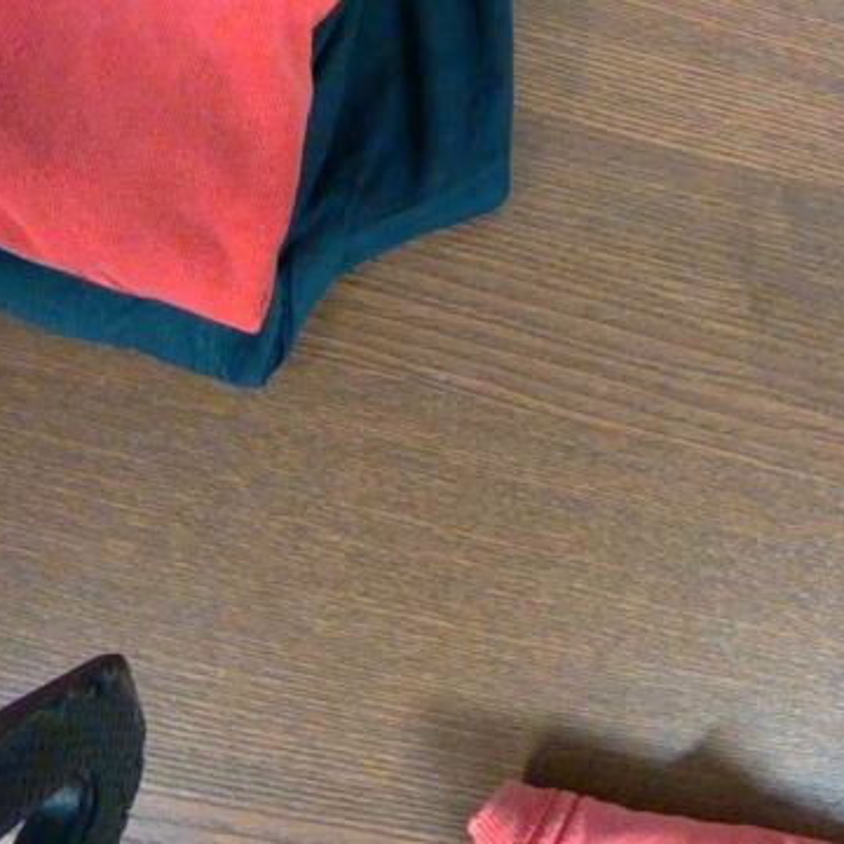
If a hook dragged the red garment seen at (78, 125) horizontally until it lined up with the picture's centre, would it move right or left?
Right.

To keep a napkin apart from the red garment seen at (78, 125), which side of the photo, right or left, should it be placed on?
Right.

